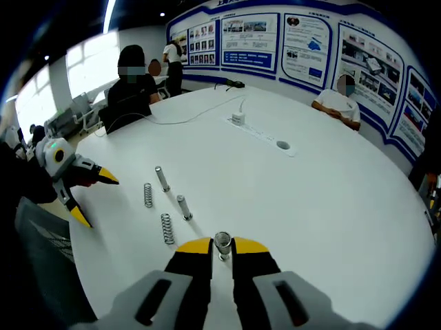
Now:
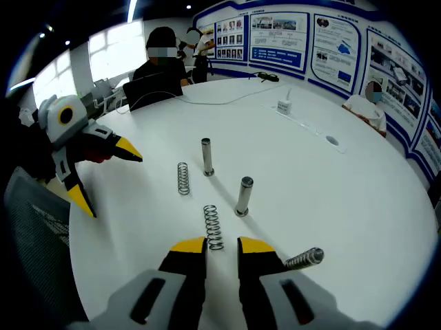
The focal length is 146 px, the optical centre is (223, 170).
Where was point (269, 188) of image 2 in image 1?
[211, 197]
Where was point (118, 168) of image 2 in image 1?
[102, 189]
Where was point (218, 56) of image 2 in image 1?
[191, 62]
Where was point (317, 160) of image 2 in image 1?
[260, 168]
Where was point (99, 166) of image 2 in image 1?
[88, 188]
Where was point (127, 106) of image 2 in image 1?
[103, 129]
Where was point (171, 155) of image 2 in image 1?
[140, 176]
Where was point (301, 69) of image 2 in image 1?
[272, 69]
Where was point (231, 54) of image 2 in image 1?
[203, 60]
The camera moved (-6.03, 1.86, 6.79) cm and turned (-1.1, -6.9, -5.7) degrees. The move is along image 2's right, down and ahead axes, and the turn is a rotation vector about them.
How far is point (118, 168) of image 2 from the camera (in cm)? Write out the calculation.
In image 1: (102, 189)
Lens distortion: too large to triangulate
Depth by eye ≈ 22.5 cm
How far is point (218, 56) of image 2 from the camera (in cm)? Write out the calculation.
In image 1: (191, 62)
Lens distortion: too large to triangulate
Depth by eye ≈ 278.3 cm
